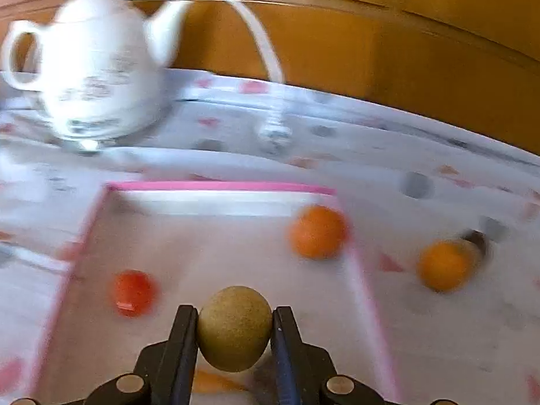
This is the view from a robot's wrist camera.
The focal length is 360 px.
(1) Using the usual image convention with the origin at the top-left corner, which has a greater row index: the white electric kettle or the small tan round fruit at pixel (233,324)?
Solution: the small tan round fruit
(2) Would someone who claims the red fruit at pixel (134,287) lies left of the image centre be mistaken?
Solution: no
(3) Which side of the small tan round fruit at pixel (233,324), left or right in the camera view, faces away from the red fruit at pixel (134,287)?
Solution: right
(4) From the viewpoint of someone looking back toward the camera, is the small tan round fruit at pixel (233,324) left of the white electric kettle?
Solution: yes
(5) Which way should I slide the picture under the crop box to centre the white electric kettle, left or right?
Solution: right
